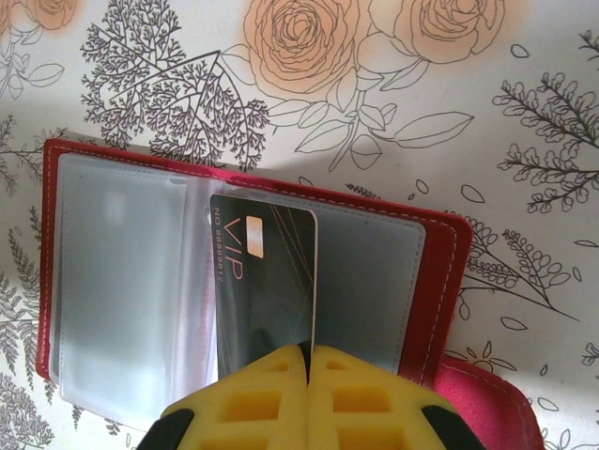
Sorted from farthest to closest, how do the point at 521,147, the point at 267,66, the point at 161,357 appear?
the point at 161,357, the point at 267,66, the point at 521,147

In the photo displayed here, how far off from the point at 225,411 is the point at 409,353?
0.06 metres

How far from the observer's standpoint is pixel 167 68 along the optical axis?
5.00 inches

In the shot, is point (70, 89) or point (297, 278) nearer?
point (297, 278)

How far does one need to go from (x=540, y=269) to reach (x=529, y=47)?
56 millimetres

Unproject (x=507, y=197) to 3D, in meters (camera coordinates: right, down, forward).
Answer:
(0.055, -0.007, 0.095)

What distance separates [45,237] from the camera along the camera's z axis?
15.4cm

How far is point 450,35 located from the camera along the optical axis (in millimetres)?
95

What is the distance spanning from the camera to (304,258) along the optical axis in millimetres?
96

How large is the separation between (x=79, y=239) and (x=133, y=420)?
0.254 ft

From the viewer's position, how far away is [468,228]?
0.320 ft

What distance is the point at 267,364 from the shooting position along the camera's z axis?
0.264ft

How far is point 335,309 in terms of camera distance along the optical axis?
107 mm

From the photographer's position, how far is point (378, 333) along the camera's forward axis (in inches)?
4.05

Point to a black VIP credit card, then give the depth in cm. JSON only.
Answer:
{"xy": [267, 281], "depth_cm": 10.6}

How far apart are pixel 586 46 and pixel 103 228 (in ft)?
0.52

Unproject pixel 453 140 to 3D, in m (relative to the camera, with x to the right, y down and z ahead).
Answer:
(0.042, -0.023, 0.098)

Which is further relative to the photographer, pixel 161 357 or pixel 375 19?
pixel 161 357
